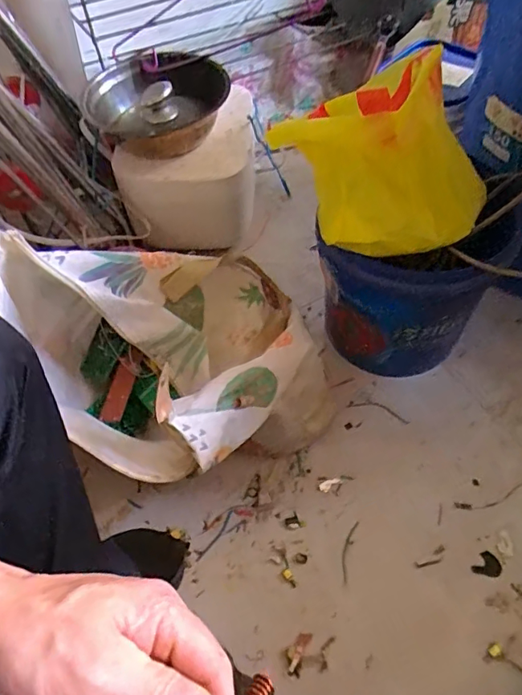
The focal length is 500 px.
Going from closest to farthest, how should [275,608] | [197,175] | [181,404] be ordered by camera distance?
1. [181,404]
2. [275,608]
3. [197,175]

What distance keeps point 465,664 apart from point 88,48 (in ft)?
4.268

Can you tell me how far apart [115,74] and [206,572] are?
2.763ft

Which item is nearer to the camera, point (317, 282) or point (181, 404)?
point (181, 404)

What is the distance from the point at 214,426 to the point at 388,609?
339mm

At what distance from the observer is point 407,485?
0.709m

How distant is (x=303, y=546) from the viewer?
0.676 metres

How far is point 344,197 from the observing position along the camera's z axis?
0.577m

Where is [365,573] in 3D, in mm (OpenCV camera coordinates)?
(136, 293, 653)

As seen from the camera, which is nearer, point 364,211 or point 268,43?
point 364,211

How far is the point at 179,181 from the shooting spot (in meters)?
0.839

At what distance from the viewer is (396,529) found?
67.9cm

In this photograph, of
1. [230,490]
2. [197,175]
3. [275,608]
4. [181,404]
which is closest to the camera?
[181,404]

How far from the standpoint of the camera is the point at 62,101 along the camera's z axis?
90.3cm

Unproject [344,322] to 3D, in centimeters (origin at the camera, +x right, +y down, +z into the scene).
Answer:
(12.7, -3.8, 76.3)

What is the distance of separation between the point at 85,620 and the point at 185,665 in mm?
53

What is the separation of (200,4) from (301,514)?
0.991 metres

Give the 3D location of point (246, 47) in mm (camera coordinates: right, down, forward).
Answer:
(-34, -719, 1208)

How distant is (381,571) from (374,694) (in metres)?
0.134

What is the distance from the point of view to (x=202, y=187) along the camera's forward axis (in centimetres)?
83.6

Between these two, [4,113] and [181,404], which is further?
[4,113]

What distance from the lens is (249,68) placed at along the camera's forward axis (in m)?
1.247

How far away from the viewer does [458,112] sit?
0.877m
